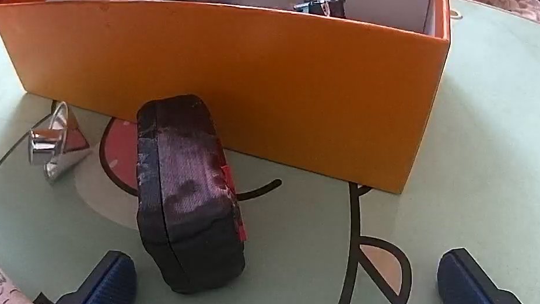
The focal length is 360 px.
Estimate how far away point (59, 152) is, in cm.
14.0
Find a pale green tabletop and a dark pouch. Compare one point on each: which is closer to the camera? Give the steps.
Pale green tabletop: at (521, 175), depth: about 14.4 cm
Dark pouch: at (188, 192), depth: about 9.1 cm
Compare the depths: 9.1 < 14.4
Closer to the camera: dark pouch
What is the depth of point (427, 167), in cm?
14.9
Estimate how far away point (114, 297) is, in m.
0.09
